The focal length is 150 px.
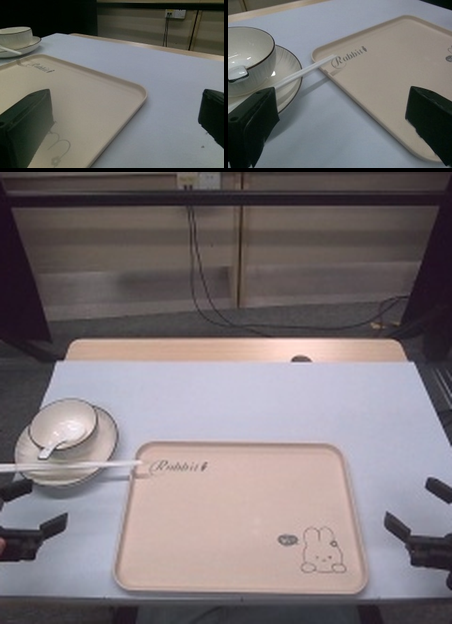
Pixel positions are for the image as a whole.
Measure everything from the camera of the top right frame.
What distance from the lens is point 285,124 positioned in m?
0.196

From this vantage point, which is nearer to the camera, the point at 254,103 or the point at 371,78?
the point at 254,103

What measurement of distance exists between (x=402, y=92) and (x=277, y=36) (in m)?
0.287

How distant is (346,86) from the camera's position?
10.10 inches

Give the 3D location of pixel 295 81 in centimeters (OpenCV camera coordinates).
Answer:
(-6.8, -0.4, 22.6)

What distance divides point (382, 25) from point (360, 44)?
117 mm

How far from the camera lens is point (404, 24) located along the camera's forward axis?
17.90 inches

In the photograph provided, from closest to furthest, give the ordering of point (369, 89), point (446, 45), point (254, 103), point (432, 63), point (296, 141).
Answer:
1. point (254, 103)
2. point (296, 141)
3. point (369, 89)
4. point (432, 63)
5. point (446, 45)

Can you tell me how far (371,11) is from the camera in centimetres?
49.9

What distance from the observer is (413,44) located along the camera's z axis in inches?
14.93

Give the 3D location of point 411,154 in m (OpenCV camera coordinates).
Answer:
(0.087, 0.088, 0.195)

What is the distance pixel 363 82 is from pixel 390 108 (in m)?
0.062

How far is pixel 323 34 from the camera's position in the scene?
0.368 meters

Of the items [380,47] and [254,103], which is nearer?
[254,103]

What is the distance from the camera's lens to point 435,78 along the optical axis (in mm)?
302

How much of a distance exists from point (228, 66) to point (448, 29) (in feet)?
1.708

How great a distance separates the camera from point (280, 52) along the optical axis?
0.259m

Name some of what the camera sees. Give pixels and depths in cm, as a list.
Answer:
- plate (286, 66): 25.1 cm
